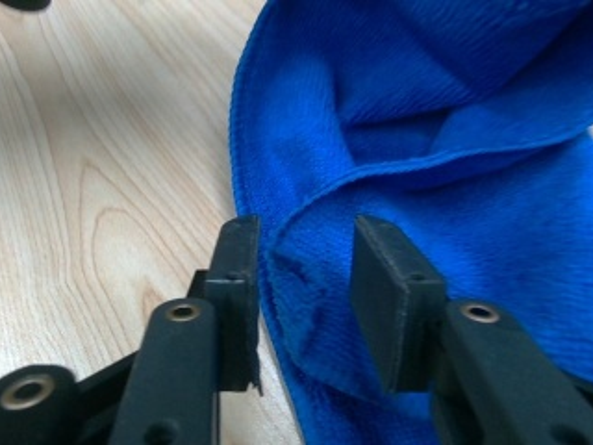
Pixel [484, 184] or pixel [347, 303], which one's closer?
pixel [347, 303]

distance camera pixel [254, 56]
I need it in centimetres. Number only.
15.2

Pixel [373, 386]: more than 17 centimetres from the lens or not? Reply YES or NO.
NO

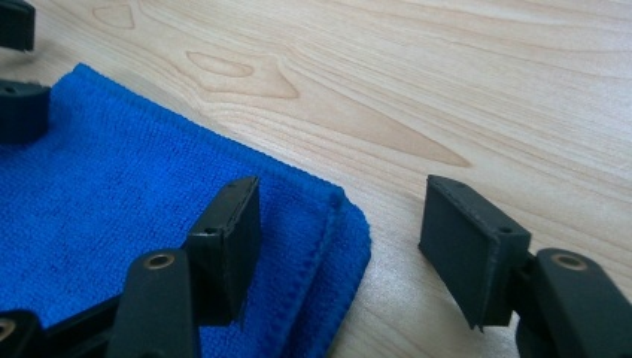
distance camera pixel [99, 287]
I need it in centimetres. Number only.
9.2

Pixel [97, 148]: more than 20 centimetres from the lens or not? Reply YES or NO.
NO

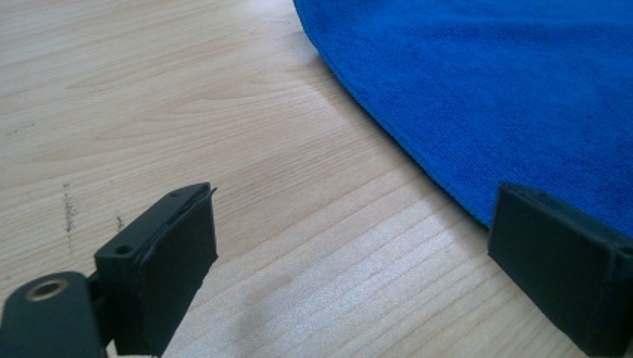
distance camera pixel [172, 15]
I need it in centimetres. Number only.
25.4

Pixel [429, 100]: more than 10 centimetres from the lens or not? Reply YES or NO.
YES

